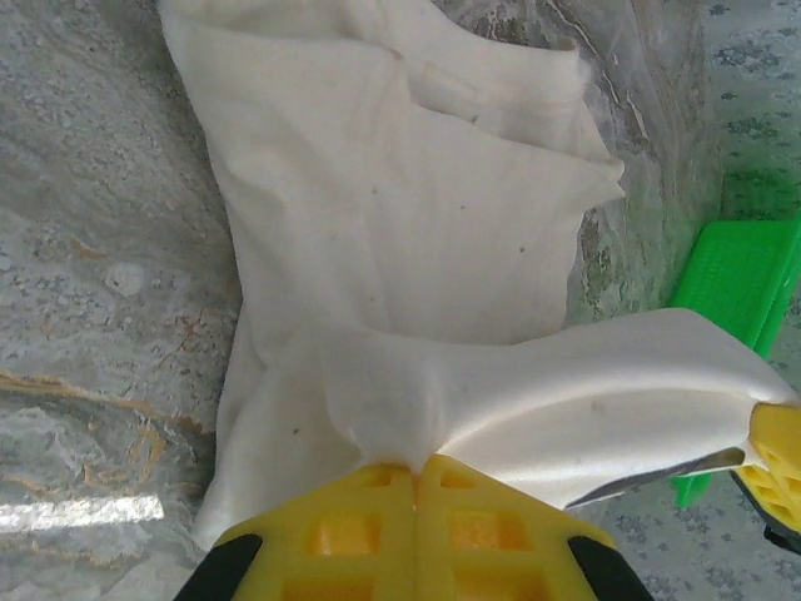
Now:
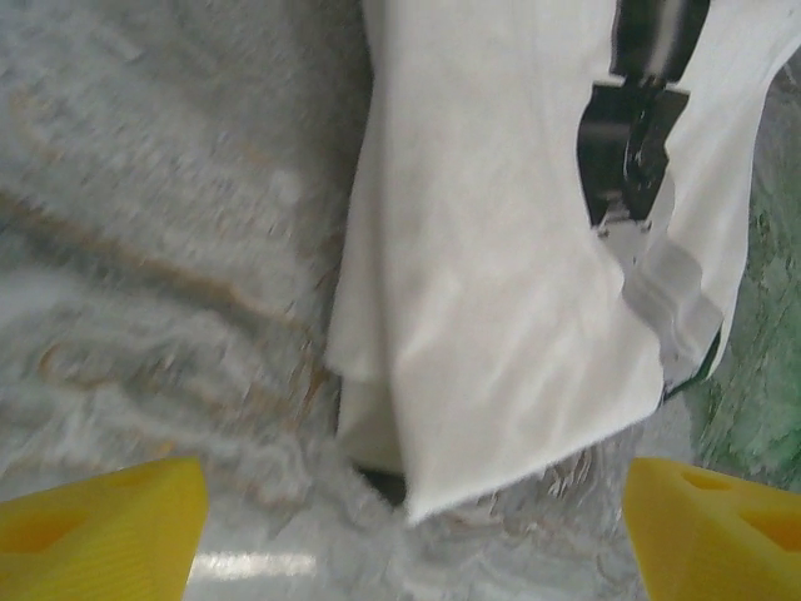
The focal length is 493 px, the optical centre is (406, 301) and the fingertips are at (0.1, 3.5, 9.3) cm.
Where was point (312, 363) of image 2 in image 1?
[152, 434]
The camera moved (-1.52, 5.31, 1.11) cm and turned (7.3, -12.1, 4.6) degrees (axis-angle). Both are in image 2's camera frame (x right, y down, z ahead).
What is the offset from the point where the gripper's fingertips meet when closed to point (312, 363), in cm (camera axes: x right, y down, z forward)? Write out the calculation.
In image 1: (152, 434)
Lens distortion: small
Without the rotation = (152, 434) rotated by (-7.3, 12.1, -4.6) degrees = (278, 506)
Disparity in y = 506 − 363 = 143 px
Pixels from centre = 506 − 301 = 205 px
Depth = (focal length × move down − pixels from centre × move ahead) / disparity = (493 × 5.31 − 205 × 1.11) / 143 = (2617.83 − 227.55) / 143 = 2390.28 / 143 = 16.7 cm
Right of the camera = (x − centre x) × depth / focal length = (312 − 406) × 16.7 / 493 = -3.2 cm
Down from the camera = (y − centre y) × depth / focal length = (363 − 301) × 16.7 / 493 = 2.1 cm
From the fingertips = (right, down, depth) − fingertips = (-3.2, 2.1, 16.7) − (0.1, 3.5, 9.3) = (-3.3, -1.4, 7.4) cm
Between the fingers? no
